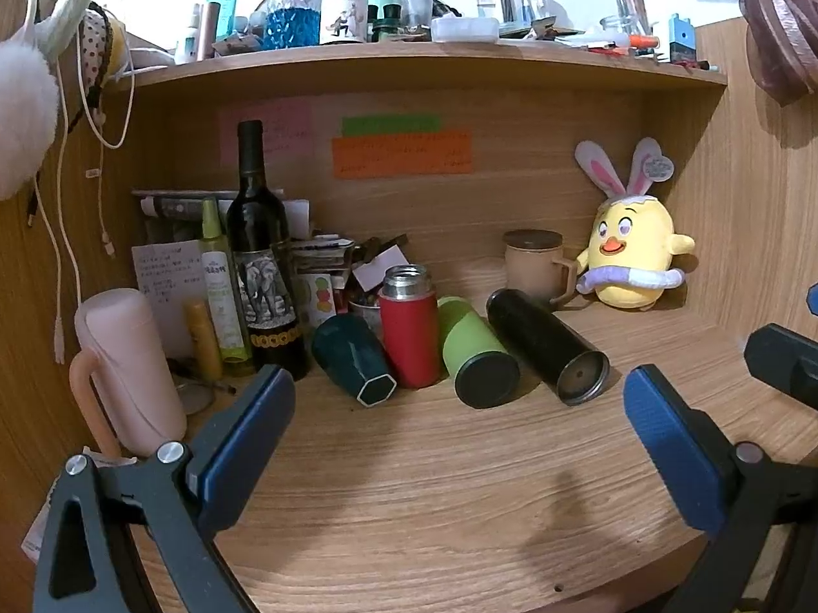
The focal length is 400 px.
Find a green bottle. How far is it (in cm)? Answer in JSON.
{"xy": [222, 296], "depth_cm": 39.8}
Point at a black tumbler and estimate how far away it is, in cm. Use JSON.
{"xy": [558, 355], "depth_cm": 37.7}
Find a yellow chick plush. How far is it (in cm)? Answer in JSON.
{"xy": [633, 242], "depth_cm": 54.5}
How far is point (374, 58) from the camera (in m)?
0.340
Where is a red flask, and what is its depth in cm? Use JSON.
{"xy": [408, 308], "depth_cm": 39.0}
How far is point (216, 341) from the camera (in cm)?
40.7
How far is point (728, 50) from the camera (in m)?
0.402
